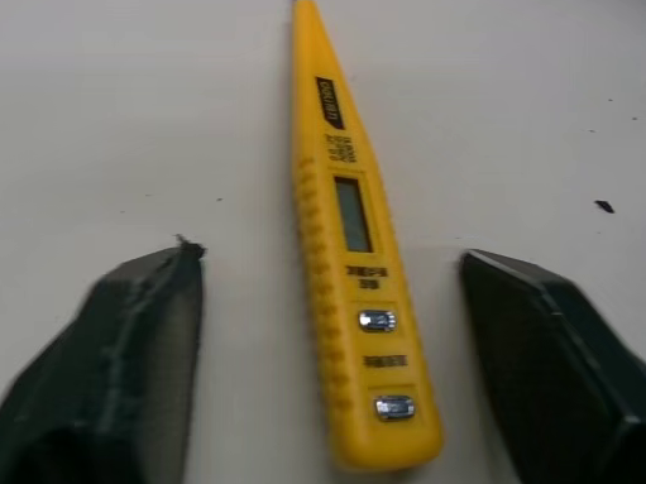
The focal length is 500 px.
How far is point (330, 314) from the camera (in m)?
0.083
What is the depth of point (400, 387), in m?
0.079
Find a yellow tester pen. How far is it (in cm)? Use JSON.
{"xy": [381, 405], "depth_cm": 7.7}
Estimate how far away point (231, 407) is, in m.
0.086
